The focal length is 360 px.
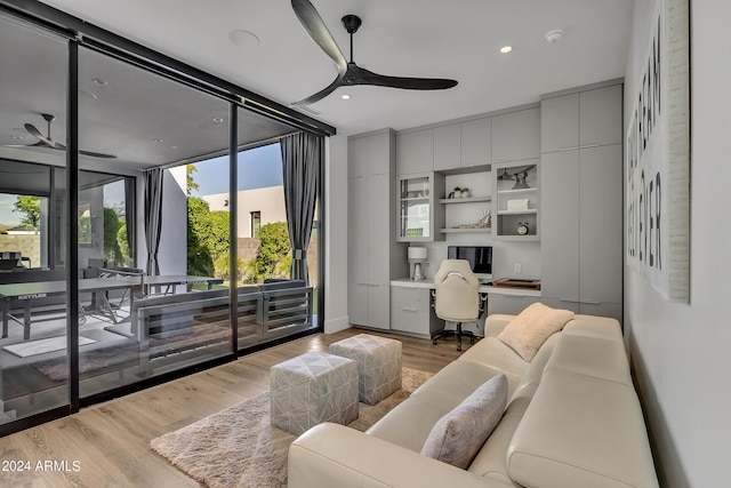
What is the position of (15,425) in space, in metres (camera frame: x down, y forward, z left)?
(1.18, 2.32, 2.28)

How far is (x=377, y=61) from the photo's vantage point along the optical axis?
315 centimetres

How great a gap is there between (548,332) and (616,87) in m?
2.58

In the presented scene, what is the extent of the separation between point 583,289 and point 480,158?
1.91m

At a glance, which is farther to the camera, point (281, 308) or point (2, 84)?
point (281, 308)

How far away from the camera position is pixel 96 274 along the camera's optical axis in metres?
2.82

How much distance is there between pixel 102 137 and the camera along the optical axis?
2.90 m

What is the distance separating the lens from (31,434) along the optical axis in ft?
7.55

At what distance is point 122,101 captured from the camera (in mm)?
3188

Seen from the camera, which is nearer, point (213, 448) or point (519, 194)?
point (213, 448)

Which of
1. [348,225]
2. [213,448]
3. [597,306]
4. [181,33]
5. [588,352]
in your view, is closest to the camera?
[588,352]

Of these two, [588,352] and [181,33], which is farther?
[181,33]

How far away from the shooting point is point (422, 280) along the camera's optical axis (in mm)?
4992

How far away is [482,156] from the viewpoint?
4430 millimetres

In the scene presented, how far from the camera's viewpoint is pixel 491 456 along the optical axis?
42.5 inches

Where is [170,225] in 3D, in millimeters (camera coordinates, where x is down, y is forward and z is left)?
(-190, 3705, 2026)

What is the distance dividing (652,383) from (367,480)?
46.4 inches

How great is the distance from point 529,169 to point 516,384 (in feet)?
9.47

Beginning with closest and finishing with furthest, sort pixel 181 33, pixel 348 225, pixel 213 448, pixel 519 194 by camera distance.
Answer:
pixel 213 448 → pixel 181 33 → pixel 519 194 → pixel 348 225

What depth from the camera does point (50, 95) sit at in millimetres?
2607

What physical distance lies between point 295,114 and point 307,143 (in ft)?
1.79

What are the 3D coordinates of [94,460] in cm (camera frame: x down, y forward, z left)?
(125, 205, 157)

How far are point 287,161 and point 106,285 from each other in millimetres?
2543
